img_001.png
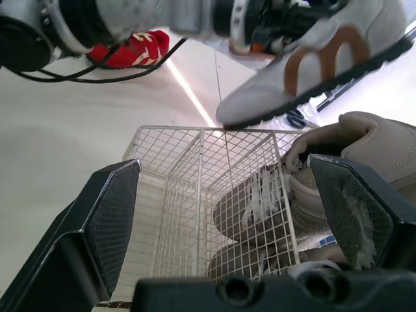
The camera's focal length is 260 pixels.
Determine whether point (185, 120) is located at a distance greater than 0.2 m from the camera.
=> Yes.
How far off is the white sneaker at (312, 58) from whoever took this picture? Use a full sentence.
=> Along the camera's viewing axis, the white sneaker at (312, 58) is 0.182 m out.
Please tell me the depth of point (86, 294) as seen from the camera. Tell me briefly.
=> In camera coordinates, point (86, 294) has a depth of 0.063 m.
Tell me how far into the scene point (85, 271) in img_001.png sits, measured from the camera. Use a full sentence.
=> From where the picture was taken, point (85, 271) in img_001.png is about 0.062 m away.
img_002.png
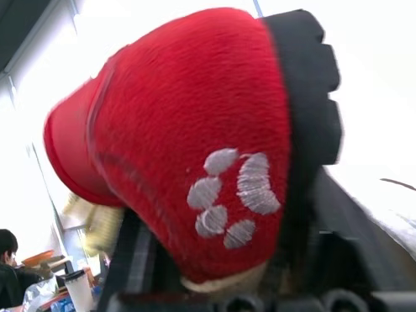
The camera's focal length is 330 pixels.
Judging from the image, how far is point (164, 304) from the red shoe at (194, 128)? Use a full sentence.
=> The real-world distance between point (164, 304) and the red shoe at (194, 128) is approximately 0.028 m.
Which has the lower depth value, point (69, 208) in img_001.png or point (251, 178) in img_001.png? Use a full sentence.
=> When point (69, 208) in img_001.png and point (251, 178) in img_001.png are compared by distance to the camera, the closer is point (69, 208) in img_001.png.
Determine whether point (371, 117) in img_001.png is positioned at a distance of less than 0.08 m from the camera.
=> No.
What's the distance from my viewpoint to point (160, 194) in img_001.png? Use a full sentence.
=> The camera is separated from point (160, 194) in img_001.png by 0.377 m.
